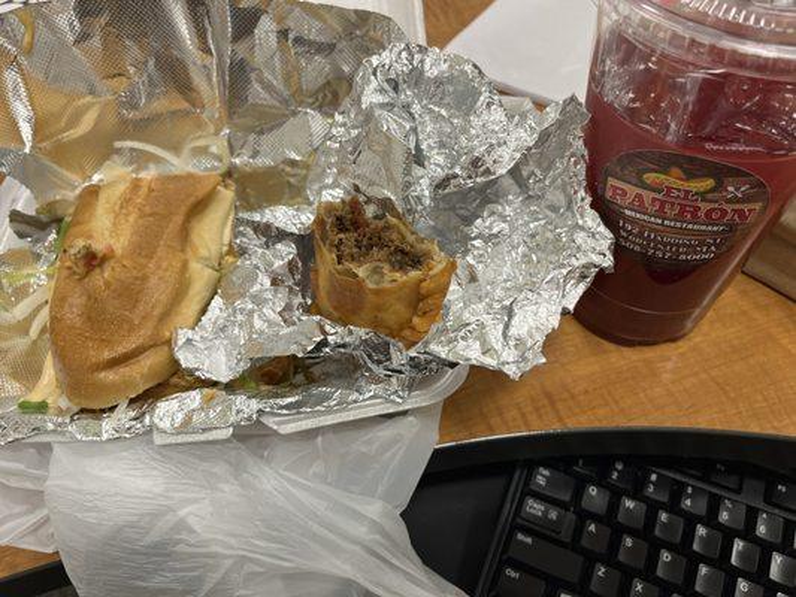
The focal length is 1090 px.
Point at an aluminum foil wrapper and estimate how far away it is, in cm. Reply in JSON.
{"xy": [450, 202], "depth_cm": 55.8}
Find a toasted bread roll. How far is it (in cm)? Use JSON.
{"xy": [133, 281], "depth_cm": 52.4}
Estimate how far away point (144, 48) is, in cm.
57.1
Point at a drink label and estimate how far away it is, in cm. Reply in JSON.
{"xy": [678, 205], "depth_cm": 44.7}
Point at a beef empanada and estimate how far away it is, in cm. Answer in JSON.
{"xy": [377, 272], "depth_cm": 50.6}
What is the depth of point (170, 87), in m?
0.59
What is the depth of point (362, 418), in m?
0.49
